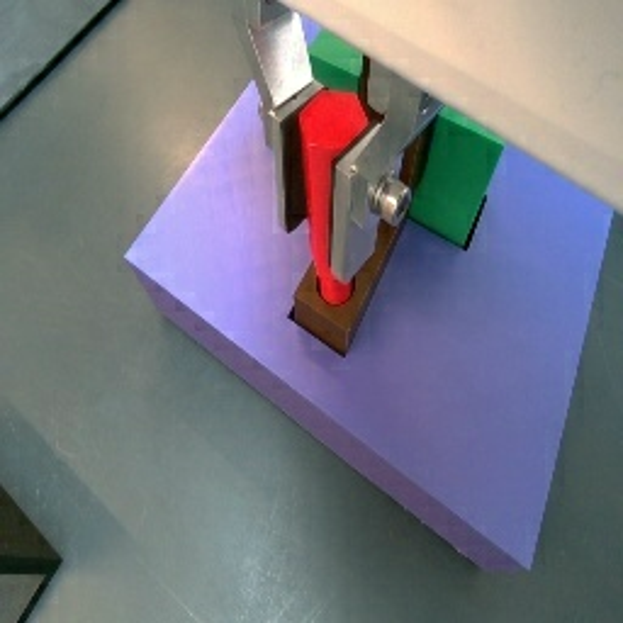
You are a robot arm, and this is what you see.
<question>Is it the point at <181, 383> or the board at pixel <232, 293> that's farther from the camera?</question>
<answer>The point at <181, 383>.</answer>
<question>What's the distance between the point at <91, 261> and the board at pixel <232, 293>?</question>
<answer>Roughly 0.147 meters.</answer>
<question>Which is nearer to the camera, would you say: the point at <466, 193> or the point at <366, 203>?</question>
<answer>The point at <366, 203>.</answer>
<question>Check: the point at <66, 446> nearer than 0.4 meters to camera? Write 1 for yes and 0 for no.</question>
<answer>1</answer>
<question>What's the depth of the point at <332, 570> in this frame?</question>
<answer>Roughly 0.204 meters.</answer>
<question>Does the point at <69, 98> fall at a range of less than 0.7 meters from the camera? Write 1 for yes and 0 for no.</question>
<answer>1</answer>
